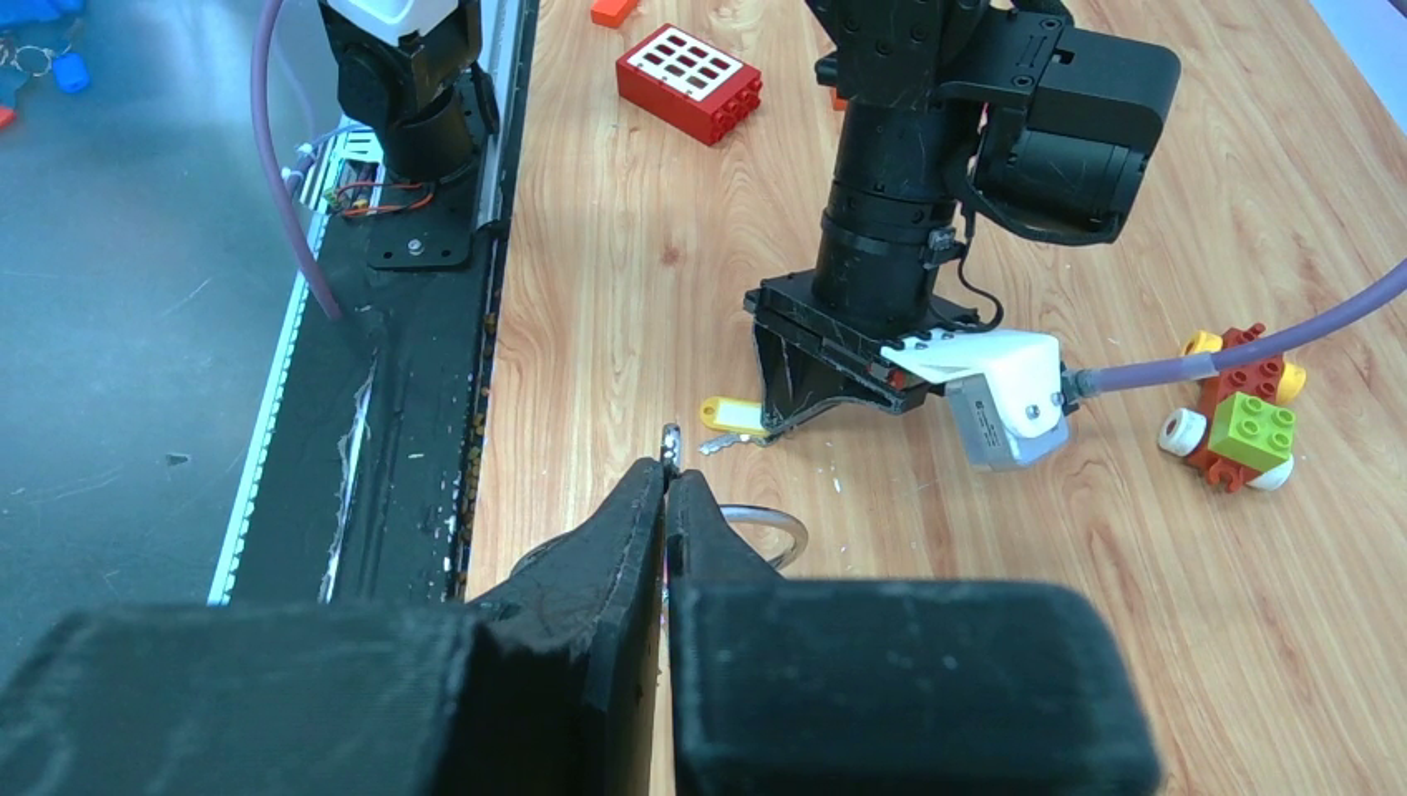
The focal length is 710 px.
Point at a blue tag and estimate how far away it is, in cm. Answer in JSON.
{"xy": [70, 70], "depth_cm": 58.2}
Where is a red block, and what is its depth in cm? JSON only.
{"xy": [681, 78], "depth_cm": 54.3}
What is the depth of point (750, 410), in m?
0.44
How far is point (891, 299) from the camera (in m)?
0.32
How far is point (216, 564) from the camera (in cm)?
39.1
